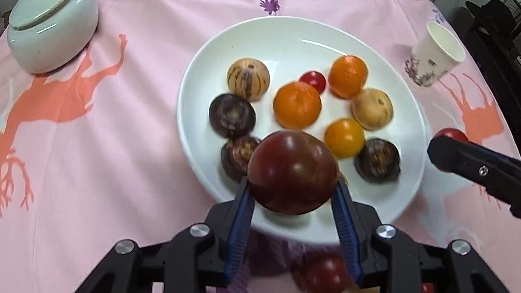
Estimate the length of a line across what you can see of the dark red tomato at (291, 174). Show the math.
Physical size ≈ 3.7 cm
Endpoints: (273, 212), (311, 135)
Size in pixels = √((311 - 273)² + (212 - 135)²) = 86 px
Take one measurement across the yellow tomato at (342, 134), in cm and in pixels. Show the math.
Physical size ≈ 3.7 cm
Endpoints: (332, 122), (358, 153)
Size in pixels = √((358 - 332)² + (153 - 122)²) = 40 px
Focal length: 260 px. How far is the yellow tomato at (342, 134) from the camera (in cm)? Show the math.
Depth = focal length × physical size / size in pixels = 260 × 3.7 / 40 = 24.1 cm
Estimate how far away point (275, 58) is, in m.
0.29
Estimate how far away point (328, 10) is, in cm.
37.4
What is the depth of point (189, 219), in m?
0.18
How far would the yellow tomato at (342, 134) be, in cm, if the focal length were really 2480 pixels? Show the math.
Depth = focal length × physical size / size in pixels = 2480 × 3.7 / 40 = 229.4 cm
